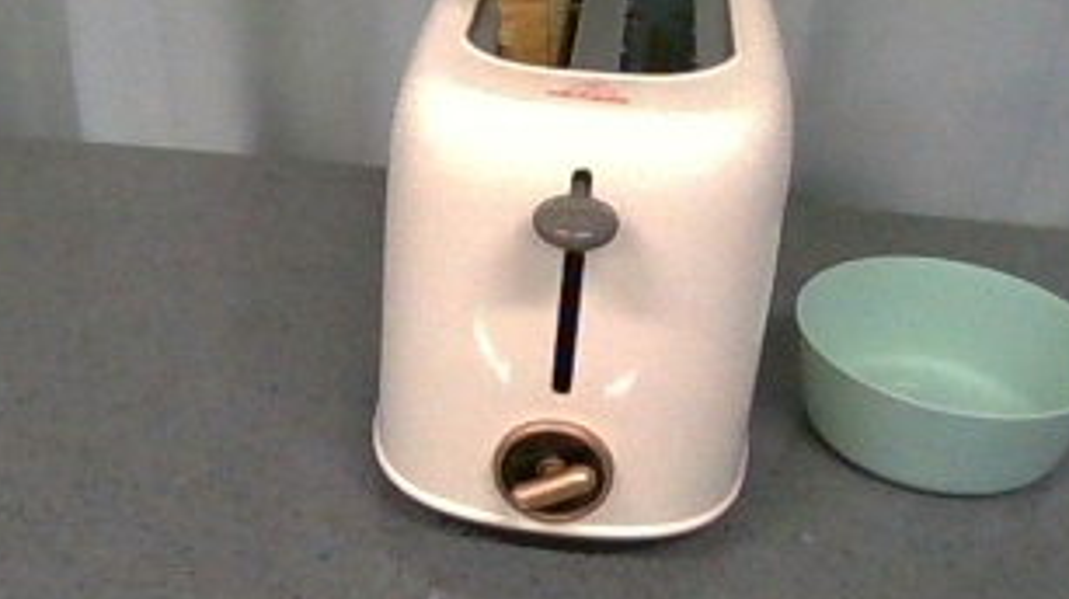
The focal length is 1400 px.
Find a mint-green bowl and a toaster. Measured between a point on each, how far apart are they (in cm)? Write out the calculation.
Mint-green bowl: pixel (952, 374), depth: about 58.5 cm
Toaster: pixel (586, 207), depth: about 39.2 cm
Offset in the image plane: about 18.8 cm
Depth offset = 58.5 - 39.2 = 19.3 cm
Distance = sqrt(offset in the image plane^2 + depth offset^2) = sqrt(18.8^2 + 19.3^2) = 26.9 cm
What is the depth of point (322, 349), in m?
0.605
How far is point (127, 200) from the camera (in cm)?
73.8
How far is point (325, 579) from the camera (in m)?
0.474
